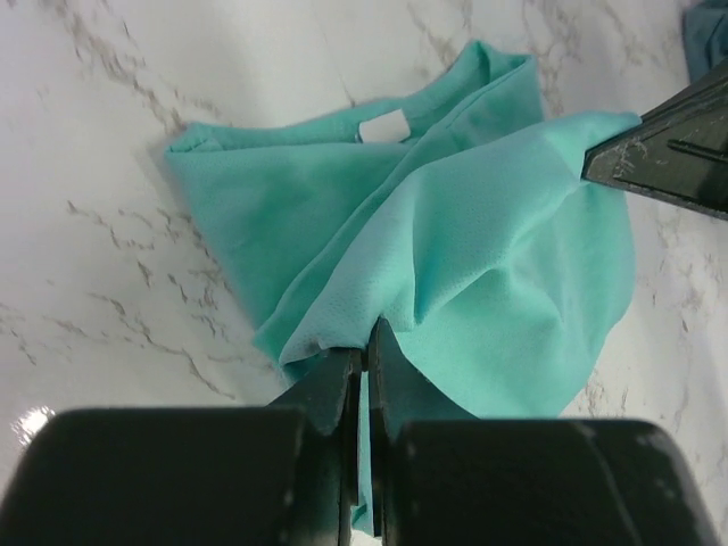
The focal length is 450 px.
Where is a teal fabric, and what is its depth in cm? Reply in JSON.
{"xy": [466, 232], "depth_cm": 15.7}
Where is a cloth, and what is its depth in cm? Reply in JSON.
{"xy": [706, 19], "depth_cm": 36.8}
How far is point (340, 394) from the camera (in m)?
0.086
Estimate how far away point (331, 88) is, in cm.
21.3
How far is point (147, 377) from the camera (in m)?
0.173
